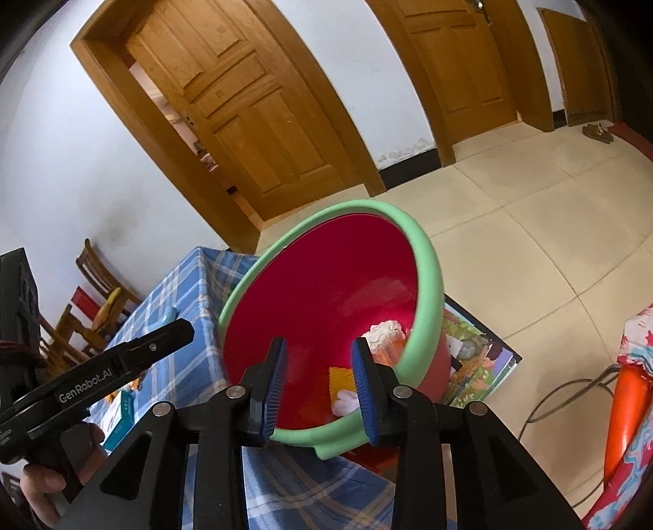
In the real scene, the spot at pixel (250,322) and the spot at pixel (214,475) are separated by 27.7 cm, point to point.
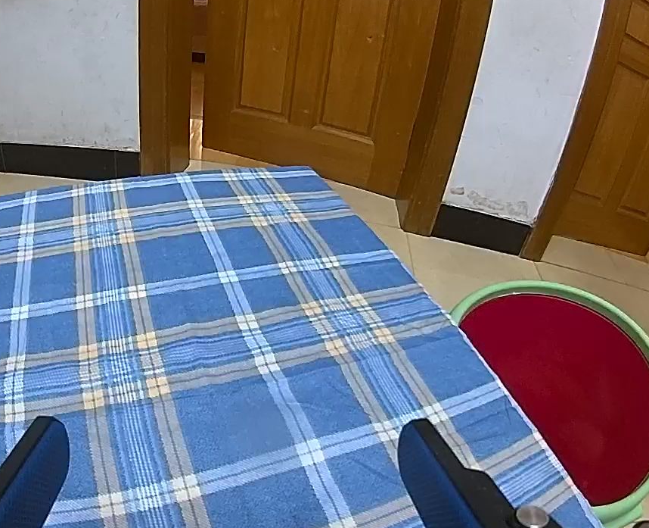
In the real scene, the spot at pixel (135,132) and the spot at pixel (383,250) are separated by 124.8 cm, point to point.
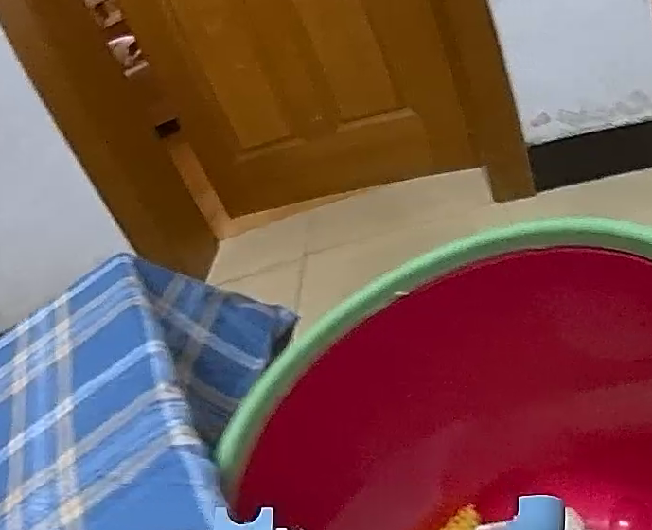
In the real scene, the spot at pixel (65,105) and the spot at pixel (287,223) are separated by 70.6 cm, point to point.
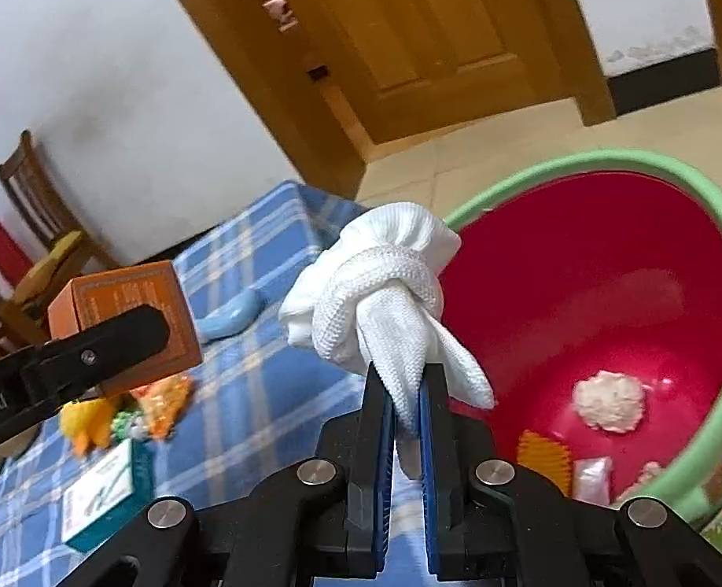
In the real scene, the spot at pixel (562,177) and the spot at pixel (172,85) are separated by 143.9 cm, point to point.
